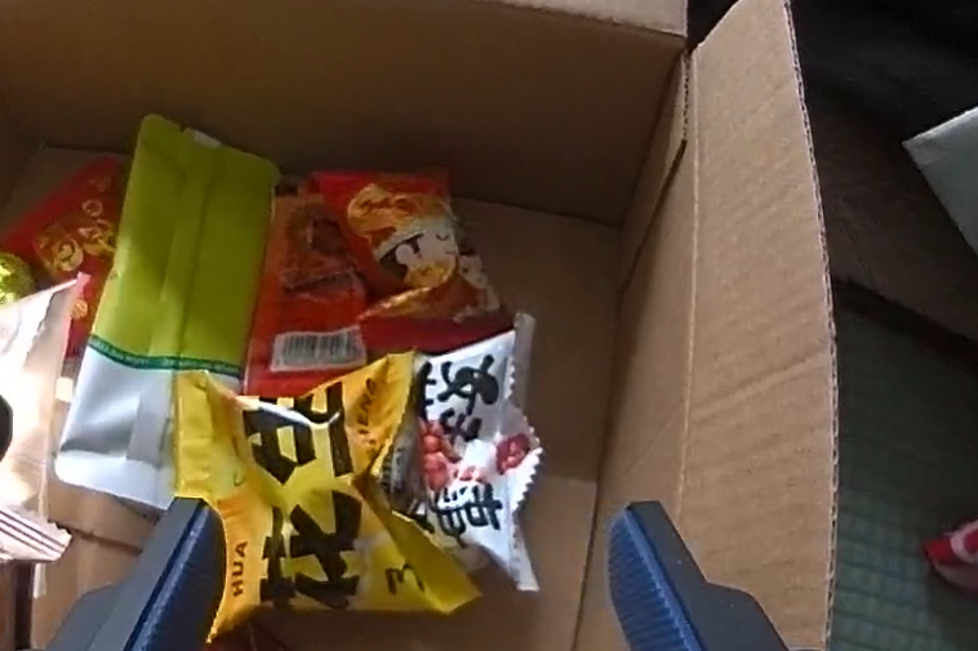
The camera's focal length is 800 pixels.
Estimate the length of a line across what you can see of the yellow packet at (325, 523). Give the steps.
Actual span ≈ 5.4 cm
Opposite edges: (312, 392), (334, 609)
Span in the image = √((334 - 312)² + (609 - 392)²) = 218 px
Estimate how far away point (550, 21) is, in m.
0.192
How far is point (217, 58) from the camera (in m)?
0.228
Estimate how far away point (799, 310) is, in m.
0.116
